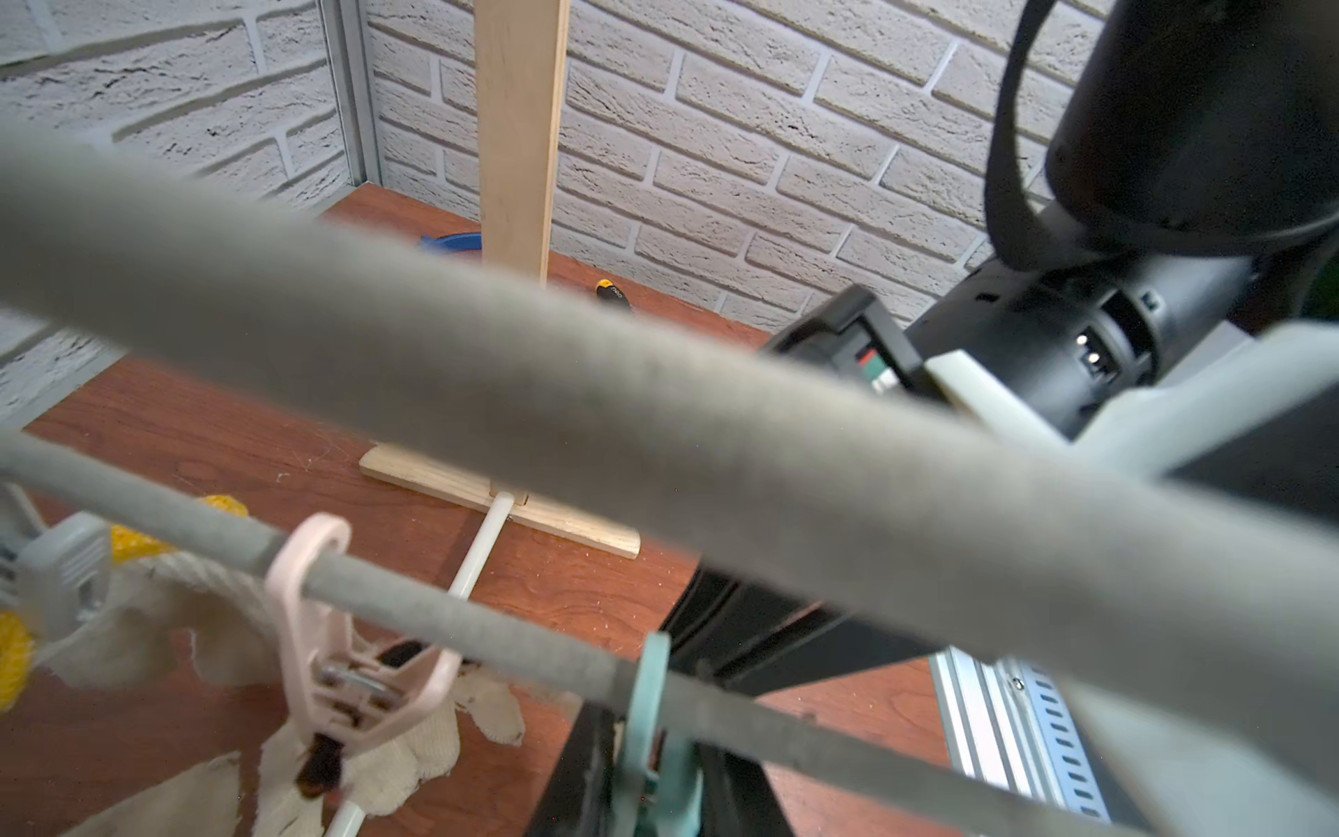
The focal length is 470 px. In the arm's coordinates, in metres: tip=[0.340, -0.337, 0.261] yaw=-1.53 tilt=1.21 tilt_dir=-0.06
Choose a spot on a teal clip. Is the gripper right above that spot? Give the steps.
Teal clip: at (657, 797)
Going straight down, the gripper lands at: (660, 698)
Gap right in the image ≈ -0.003 m
Gap up in the image ≈ -0.017 m
Image right, in the arm's axes = (cos(yaw), sin(yaw)) = (cos(-1.53), sin(-1.53)) = (0.041, -0.999)
Image up, in the arm's axes = (-sin(yaw), cos(yaw)) = (0.999, 0.041)
Move = gap right × image right + gap up × image up = -0.003 × (0.041, -0.999) + (-0.017) × (0.999, 0.041) = (-0.017, 0.002) m
Goal = tip + move = (0.340, -0.337) + (-0.017, 0.002) = (0.323, -0.335) m
Length of the move = √((-0.017)² + 0.002²) = 0.017 m
Lined up (within 0.02 m)? 0.017 < 0.02, so yes
